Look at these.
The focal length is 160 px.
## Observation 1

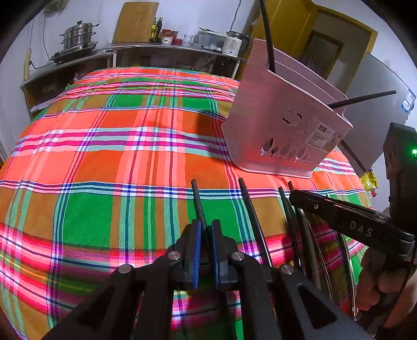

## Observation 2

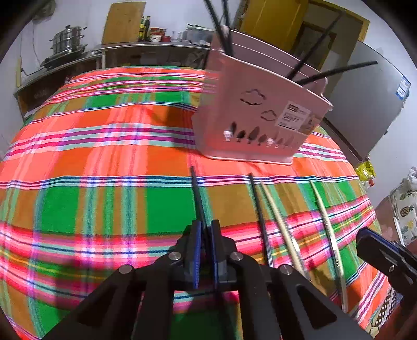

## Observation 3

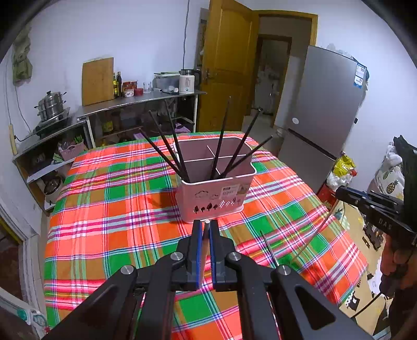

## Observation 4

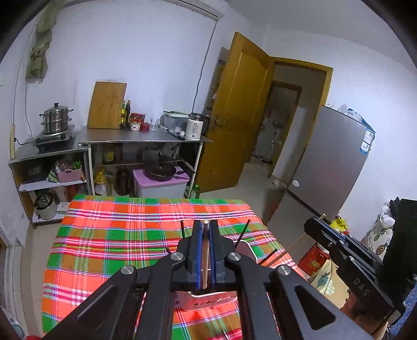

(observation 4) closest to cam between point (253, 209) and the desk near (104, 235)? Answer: the desk near (104, 235)
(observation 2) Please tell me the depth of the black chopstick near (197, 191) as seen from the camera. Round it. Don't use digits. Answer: six inches
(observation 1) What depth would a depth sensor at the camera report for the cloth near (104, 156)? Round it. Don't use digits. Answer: five inches
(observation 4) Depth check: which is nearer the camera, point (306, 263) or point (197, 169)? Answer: point (306, 263)
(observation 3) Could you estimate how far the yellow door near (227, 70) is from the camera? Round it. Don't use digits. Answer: fifty-nine inches
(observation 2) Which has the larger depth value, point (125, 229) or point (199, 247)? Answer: point (125, 229)
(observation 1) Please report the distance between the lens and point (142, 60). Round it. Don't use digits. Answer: forty inches
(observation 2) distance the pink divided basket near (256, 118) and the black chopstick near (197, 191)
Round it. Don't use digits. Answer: four inches
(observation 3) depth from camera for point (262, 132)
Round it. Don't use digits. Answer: one hundred five inches
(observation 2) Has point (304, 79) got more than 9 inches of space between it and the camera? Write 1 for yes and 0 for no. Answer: 0
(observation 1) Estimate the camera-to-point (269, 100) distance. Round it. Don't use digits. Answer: five inches
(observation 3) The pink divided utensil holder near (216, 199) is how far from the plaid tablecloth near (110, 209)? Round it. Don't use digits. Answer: ten inches
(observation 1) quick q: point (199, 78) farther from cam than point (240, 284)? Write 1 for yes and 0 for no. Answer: 1
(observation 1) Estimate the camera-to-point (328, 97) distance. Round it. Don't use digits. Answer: six inches
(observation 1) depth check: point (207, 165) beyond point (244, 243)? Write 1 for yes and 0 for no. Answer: 1
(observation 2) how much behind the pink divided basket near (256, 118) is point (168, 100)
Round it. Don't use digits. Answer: three inches
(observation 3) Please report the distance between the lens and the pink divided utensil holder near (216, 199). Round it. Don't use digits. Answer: twelve inches
